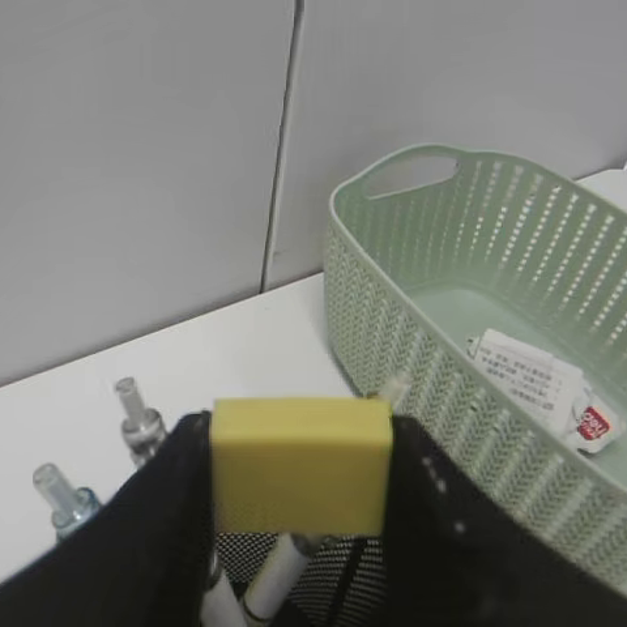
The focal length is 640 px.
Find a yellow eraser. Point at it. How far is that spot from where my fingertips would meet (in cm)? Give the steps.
Where the fingertips would meet: at (298, 481), depth ≈ 12.0 cm
Yellow eraser: at (301, 468), depth ≈ 10.7 cm
Ahead = object depth − fingertip depth = 10.7 − 12.0 = -1.3 cm
Right of the fingertips ≈ 0.0 cm
Down from the fingertips ≈ -0.6 cm
Straight-line distance = √(ahead² + right² + down²) = √((-1.3)² + 0.0² + (-0.6)²) = 1.4 cm
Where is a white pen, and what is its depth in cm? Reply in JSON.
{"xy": [273, 575], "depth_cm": 18.4}
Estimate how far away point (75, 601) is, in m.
0.06
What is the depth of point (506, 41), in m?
0.38
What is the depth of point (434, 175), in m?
0.38
